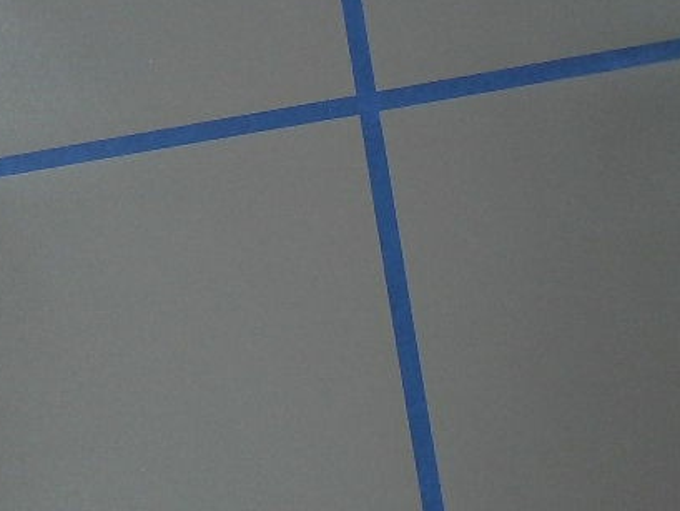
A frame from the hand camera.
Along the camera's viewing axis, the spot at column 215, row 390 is 382 millimetres out.
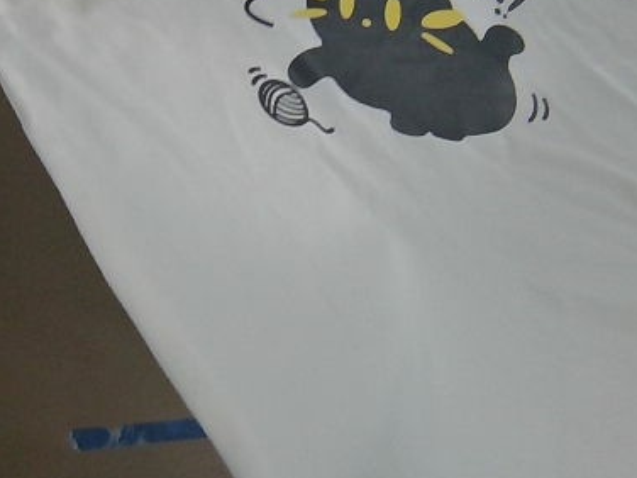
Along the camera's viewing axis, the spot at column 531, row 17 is 506 millimetres out.
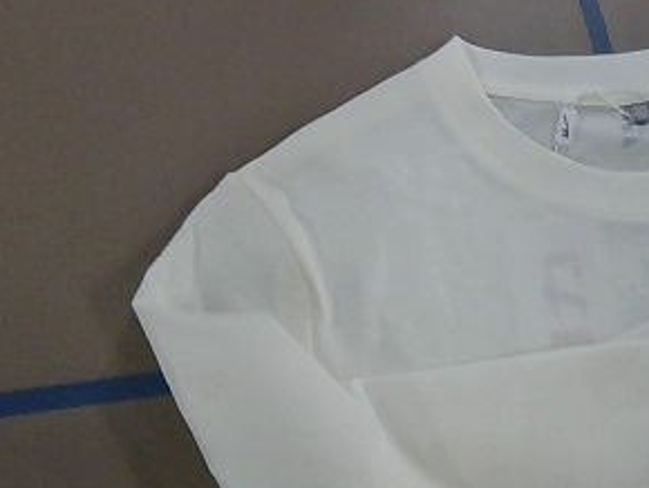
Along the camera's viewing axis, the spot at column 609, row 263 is 437 millimetres out.
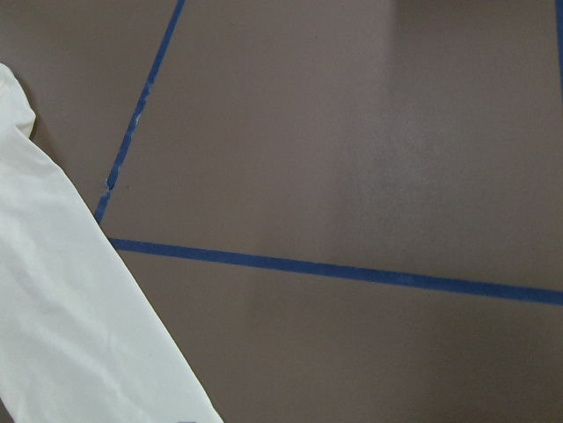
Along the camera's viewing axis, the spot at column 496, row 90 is 351 millimetres out.
